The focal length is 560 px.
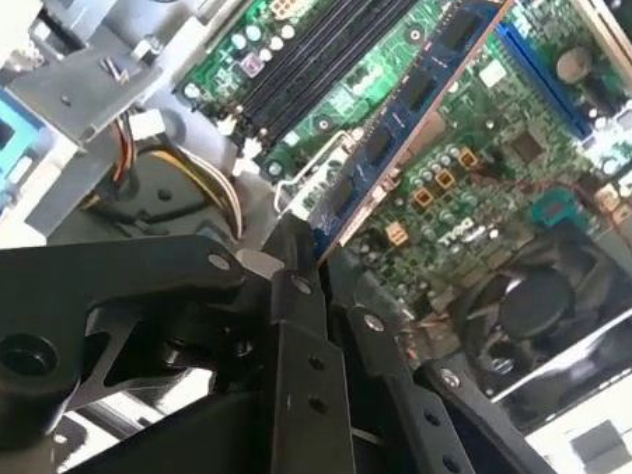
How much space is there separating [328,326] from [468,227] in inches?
11.78

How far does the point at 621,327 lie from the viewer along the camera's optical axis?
27.1 centimetres

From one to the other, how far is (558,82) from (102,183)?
28.1cm

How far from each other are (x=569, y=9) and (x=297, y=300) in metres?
0.309

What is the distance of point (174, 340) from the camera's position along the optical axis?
0.106 meters

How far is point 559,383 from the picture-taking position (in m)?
0.280

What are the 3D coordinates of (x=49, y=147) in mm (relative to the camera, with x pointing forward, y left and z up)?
(213, 104, 35)

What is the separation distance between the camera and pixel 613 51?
33.7cm

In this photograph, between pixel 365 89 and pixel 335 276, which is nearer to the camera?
pixel 335 276

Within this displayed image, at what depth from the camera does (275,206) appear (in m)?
0.364

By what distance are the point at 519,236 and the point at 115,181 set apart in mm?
273

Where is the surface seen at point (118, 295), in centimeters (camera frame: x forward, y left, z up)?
(8.6, 3.1, -0.9)

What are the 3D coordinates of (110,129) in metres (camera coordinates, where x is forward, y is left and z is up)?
(0.338, 0.127, 0.066)

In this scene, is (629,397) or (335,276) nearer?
(335,276)

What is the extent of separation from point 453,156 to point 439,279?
0.316ft

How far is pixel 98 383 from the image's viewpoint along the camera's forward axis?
0.299ft

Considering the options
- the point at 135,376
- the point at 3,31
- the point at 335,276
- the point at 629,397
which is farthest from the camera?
the point at 629,397

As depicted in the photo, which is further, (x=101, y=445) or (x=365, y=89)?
(x=365, y=89)

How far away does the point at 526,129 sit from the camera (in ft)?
1.205

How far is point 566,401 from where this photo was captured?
27.5 cm

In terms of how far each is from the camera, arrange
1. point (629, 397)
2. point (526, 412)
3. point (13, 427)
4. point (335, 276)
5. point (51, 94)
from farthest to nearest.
1. point (526, 412)
2. point (629, 397)
3. point (51, 94)
4. point (335, 276)
5. point (13, 427)

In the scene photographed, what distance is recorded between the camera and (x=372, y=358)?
10.6 centimetres

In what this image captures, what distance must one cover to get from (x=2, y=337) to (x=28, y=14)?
0.166 meters
